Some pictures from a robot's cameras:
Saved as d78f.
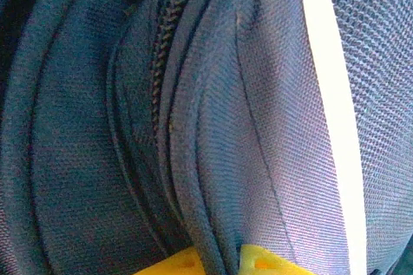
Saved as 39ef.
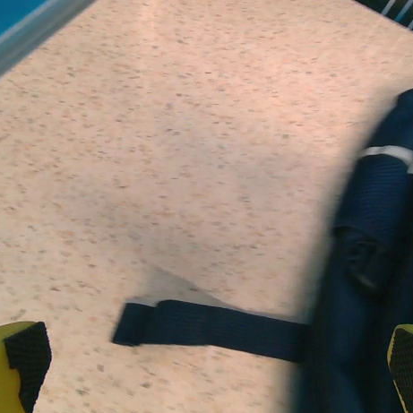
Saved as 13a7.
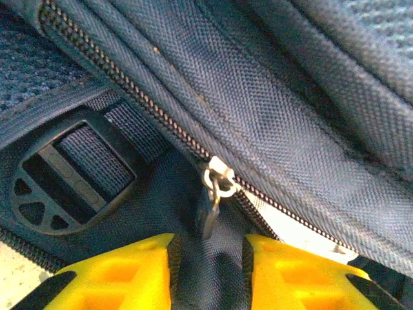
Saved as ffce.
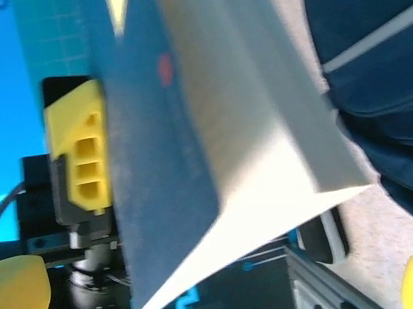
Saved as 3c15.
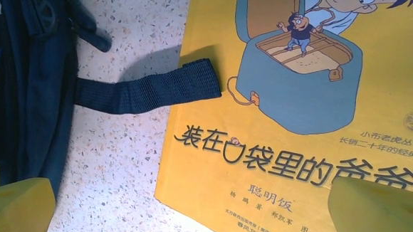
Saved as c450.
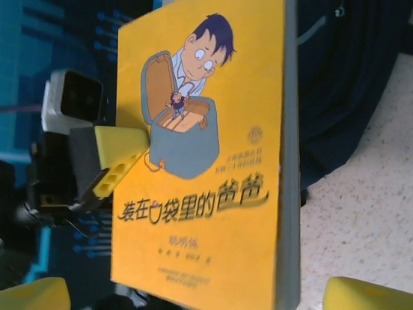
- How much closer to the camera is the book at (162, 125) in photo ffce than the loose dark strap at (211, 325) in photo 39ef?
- 11.8 cm
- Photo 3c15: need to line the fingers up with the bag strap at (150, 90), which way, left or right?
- left
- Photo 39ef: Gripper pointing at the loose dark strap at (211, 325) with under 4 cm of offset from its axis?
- nope
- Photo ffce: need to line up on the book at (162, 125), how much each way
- 1.6 cm to the left; 2.8 cm up
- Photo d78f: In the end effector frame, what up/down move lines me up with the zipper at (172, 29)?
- 6.2 cm up
